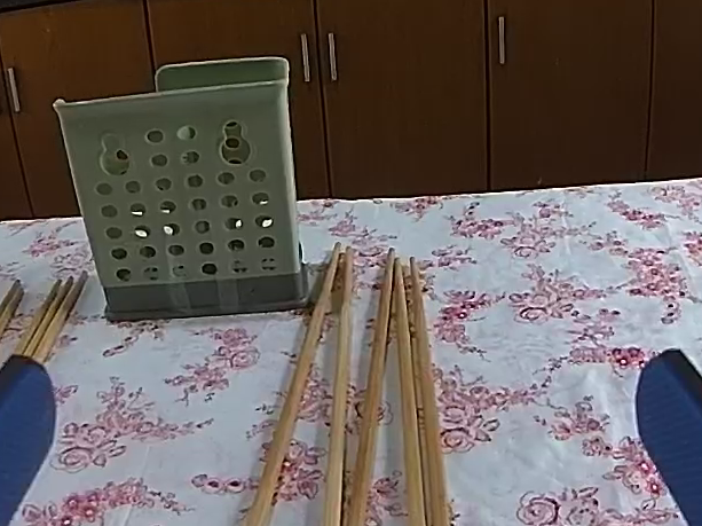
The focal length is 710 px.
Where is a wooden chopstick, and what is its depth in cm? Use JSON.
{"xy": [258, 519], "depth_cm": 25.7}
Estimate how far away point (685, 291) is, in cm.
39.7
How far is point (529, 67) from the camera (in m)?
1.542
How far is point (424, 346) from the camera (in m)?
0.363
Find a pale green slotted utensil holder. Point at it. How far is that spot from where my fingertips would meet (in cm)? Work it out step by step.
Where the fingertips would meet: pixel (353, 361), depth ≈ 12.9 cm
Pale green slotted utensil holder: pixel (181, 172), depth ≈ 38.0 cm
Forward = object depth − fingertip depth = 38.0 − 12.9 = 25.1 cm
Right of the fingertips ≈ -9.2 cm
Down from the fingertips ≈ -3.4 cm
Straight-line distance = √(forward² + right² + down²) = √(25.1² + (-9.2)² + (-3.4)²) = 26.9 cm
